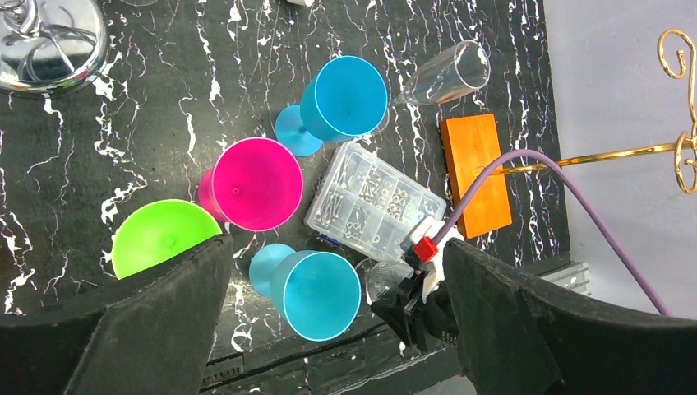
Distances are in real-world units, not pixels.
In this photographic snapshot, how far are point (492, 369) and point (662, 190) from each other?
2.581ft

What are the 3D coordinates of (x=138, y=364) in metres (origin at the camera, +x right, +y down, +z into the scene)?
(-0.047, 0.038, 0.081)

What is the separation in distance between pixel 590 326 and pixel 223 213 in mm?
285

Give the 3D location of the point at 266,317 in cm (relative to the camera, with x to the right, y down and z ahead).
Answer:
(-10.3, 15.8, 48.2)

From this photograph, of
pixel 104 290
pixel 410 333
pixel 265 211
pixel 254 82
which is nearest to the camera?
pixel 104 290

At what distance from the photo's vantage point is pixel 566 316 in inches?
2.73

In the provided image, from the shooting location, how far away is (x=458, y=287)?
13.1cm

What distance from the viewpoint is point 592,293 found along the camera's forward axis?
0.80 meters

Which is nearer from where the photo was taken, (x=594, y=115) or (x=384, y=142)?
(x=384, y=142)

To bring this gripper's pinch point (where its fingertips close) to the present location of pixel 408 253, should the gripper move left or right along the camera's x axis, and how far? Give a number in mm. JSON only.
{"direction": "right", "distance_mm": 66}

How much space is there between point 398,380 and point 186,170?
453 millimetres

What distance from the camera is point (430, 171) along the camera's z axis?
61.7 cm

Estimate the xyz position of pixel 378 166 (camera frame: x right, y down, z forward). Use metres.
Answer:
(0.053, -0.050, 0.522)

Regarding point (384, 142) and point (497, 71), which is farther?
point (497, 71)

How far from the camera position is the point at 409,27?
0.61 m

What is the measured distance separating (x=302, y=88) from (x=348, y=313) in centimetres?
32.4

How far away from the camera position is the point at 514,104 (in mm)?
721

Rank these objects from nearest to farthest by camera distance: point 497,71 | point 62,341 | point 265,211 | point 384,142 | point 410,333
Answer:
1. point 62,341
2. point 265,211
3. point 410,333
4. point 384,142
5. point 497,71

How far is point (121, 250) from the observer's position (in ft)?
0.88

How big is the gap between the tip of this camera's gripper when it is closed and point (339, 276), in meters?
0.23

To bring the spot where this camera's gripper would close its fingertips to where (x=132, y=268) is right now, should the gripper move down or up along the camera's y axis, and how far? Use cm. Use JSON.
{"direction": "down", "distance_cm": 3.5}

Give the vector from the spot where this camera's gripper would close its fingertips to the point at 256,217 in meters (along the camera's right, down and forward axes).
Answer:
(-0.083, -0.001, 0.209)

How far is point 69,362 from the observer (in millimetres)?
61

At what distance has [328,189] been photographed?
486mm

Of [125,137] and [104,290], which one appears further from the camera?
[125,137]

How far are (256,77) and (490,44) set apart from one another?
48.0 cm

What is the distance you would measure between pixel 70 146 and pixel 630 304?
1.01 meters
